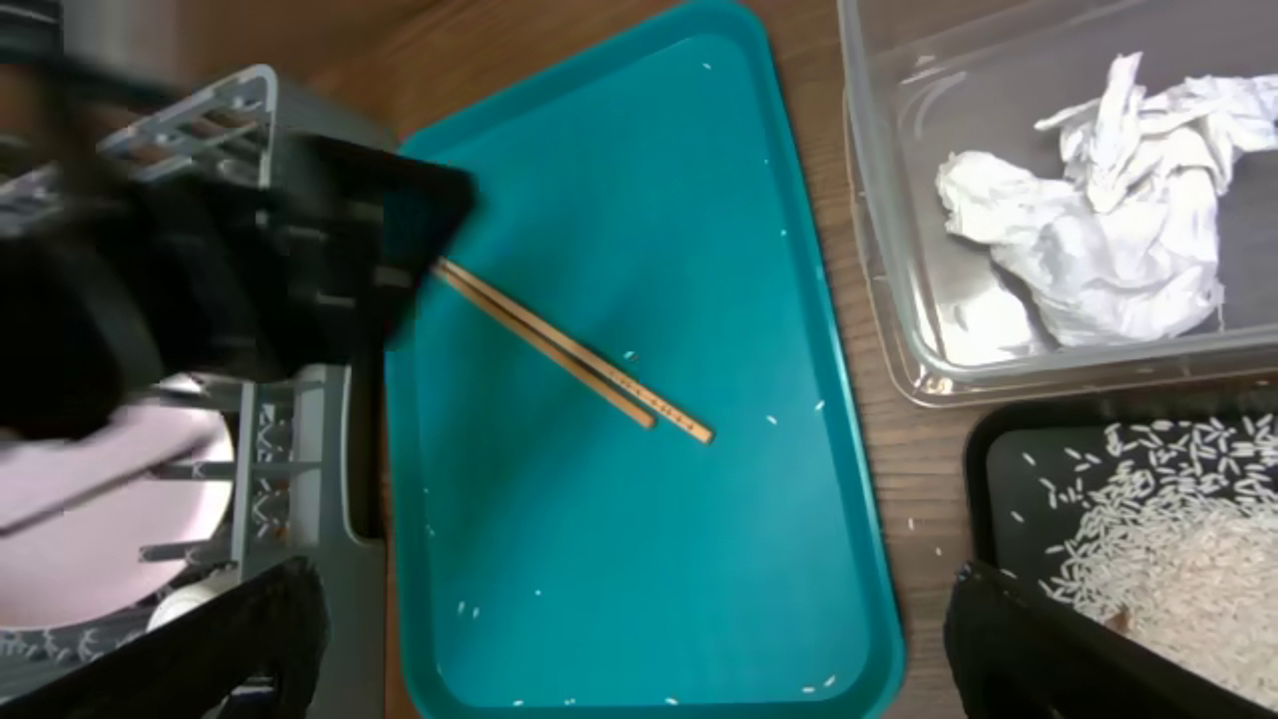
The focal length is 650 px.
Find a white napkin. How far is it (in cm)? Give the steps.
Location: (1103, 232)
Opposite edges: (1083, 104), (1209, 315)
Apparent span = √((1209 − 1083)² + (315 − 104)²) = 246 px
True span ≈ 10.3 cm
Depth = focal length × true span / apparent span = 650 × 10.3 / 246 = 27.2 cm
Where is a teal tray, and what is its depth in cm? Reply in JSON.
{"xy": [641, 570], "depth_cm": 36.5}
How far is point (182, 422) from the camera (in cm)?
48.1
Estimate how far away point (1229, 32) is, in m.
0.28
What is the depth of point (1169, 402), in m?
0.27
